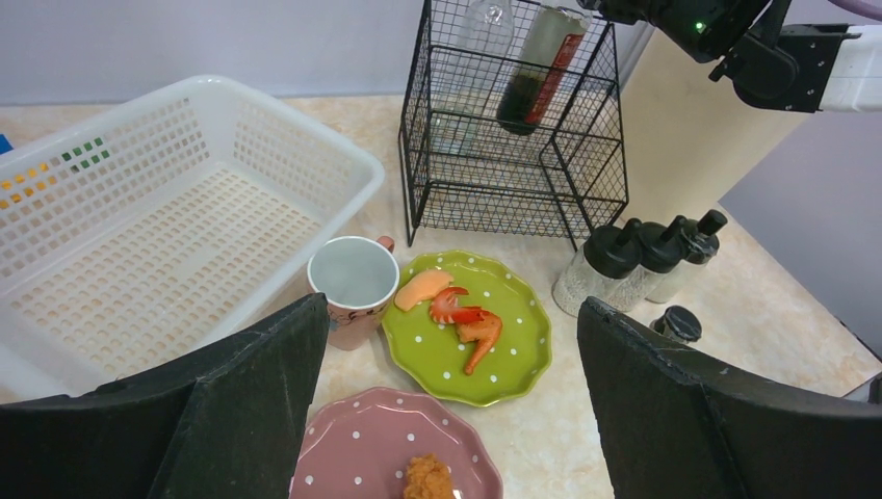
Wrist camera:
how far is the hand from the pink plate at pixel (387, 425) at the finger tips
12.1 inches

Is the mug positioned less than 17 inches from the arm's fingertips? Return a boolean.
true

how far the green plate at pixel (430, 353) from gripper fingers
13.3 inches

